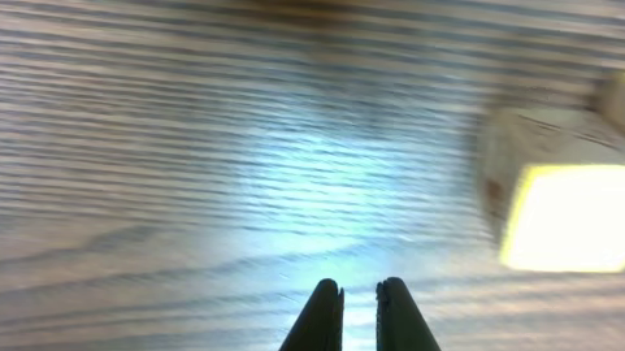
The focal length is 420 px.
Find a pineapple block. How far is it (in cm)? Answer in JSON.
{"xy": [564, 169], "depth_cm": 8.8}
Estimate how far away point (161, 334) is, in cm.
16.2
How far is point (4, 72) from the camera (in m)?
0.108
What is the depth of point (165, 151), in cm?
12.1
